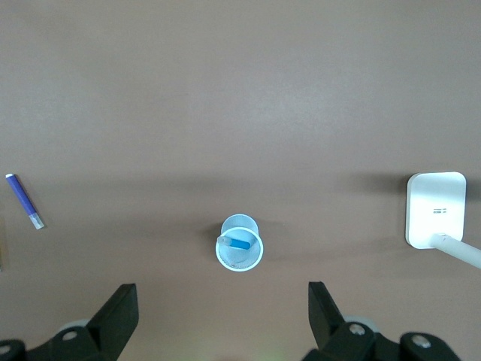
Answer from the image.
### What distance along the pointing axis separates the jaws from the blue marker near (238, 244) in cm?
Looks like 41.7 cm.

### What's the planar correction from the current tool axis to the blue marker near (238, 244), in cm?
Move the gripper 0.7 cm right and 11.6 cm down.

